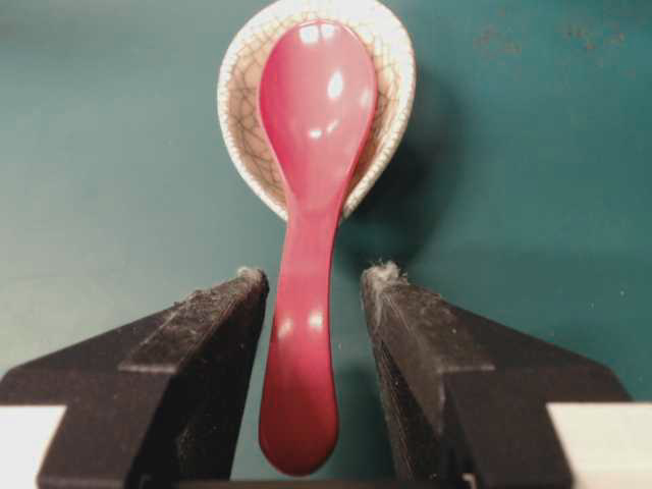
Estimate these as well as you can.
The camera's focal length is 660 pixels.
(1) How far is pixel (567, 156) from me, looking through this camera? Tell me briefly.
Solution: Close to 21.1 cm.
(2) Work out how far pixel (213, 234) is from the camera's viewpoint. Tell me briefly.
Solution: Roughly 22.2 cm.
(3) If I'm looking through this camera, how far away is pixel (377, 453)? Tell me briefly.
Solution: 17.7 cm, roughly.
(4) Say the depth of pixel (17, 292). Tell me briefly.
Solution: About 22.5 cm.
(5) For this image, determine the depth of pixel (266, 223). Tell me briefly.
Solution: I'd estimate 22.0 cm.
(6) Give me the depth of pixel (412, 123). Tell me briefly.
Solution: Estimated at 22.9 cm.
